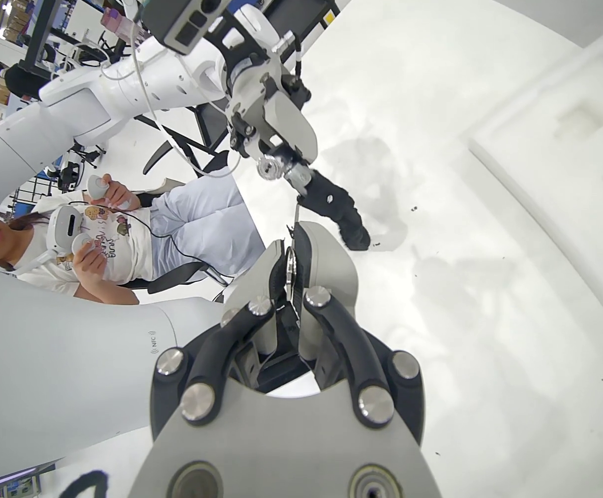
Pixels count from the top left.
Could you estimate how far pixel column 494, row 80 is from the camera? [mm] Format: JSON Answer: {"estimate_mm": 328}
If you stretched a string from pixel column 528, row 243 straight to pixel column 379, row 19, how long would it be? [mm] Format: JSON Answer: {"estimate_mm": 503}
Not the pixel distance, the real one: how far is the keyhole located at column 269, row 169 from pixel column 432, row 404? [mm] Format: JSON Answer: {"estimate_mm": 395}
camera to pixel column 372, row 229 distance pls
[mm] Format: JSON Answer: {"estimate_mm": 419}
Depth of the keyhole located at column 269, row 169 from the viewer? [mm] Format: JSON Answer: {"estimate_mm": 180}
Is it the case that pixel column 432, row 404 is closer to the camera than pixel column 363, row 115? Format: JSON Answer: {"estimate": true}
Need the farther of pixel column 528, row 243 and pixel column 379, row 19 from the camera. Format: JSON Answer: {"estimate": "pixel column 379, row 19"}
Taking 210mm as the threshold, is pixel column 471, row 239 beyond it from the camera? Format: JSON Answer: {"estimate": true}
